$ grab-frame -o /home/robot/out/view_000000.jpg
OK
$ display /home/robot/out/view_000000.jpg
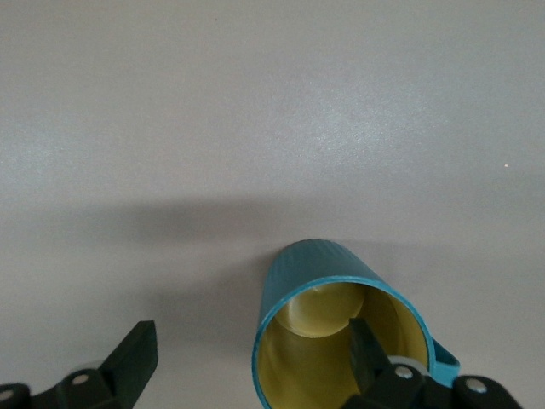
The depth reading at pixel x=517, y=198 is 230 millimetres.
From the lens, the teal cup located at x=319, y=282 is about 148 millimetres away.
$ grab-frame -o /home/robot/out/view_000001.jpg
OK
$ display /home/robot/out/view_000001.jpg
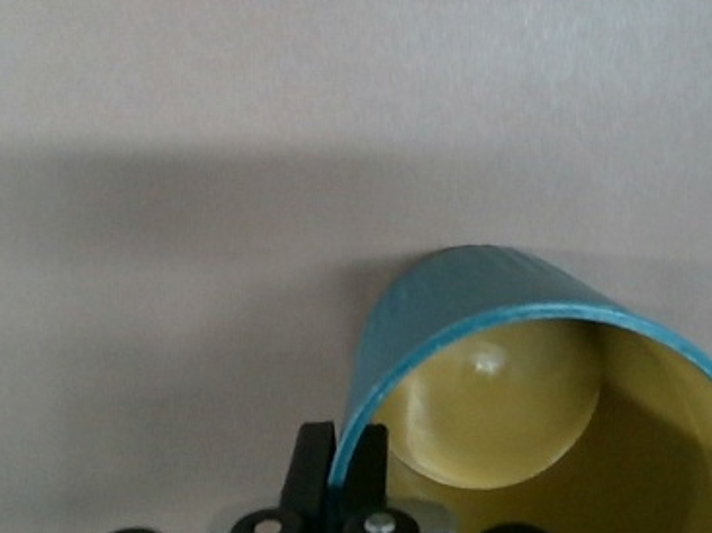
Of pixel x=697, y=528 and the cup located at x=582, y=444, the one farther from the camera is the cup located at x=582, y=444.
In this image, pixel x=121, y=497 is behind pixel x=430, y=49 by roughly 35 millimetres.
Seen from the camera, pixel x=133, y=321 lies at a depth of 230 millimetres.
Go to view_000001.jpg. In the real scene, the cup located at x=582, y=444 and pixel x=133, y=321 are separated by 135 millimetres, point to point.
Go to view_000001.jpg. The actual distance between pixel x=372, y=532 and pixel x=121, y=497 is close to 146 millimetres.
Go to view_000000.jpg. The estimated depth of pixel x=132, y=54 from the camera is 222 millimetres.
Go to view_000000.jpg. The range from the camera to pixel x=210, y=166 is 230 millimetres.
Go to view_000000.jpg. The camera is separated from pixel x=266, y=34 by 220 millimetres.
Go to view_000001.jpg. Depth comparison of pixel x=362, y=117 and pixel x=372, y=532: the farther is pixel x=362, y=117.
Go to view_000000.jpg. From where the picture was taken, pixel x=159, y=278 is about 238 millimetres away.
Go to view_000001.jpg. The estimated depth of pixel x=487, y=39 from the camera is 206 millimetres.
